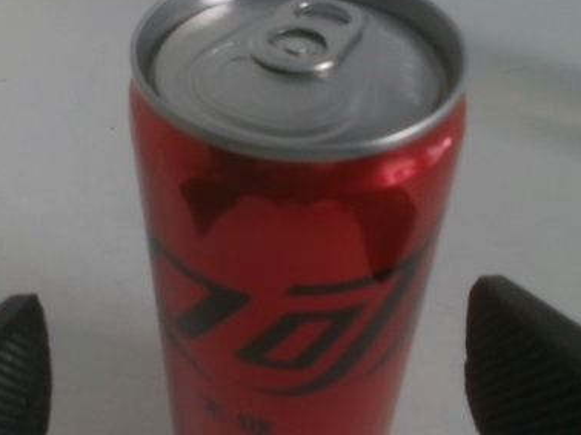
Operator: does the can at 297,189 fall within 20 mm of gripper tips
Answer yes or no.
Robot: no
